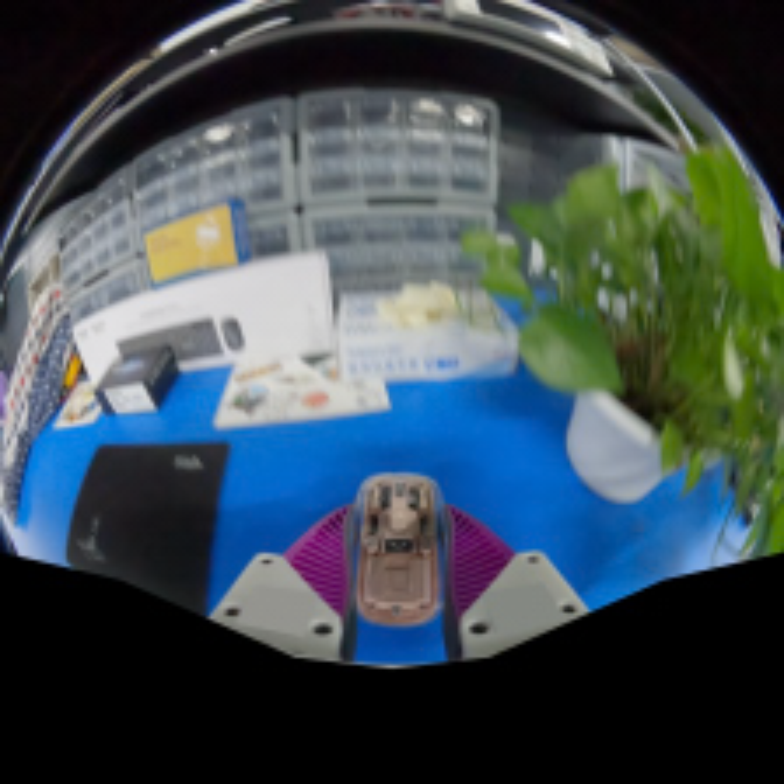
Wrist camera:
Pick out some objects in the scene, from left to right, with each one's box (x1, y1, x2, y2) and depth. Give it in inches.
1. yellow and blue box: [144, 200, 252, 284], 11.8 in
2. illustrated paper card: [214, 360, 388, 427], 14.5 in

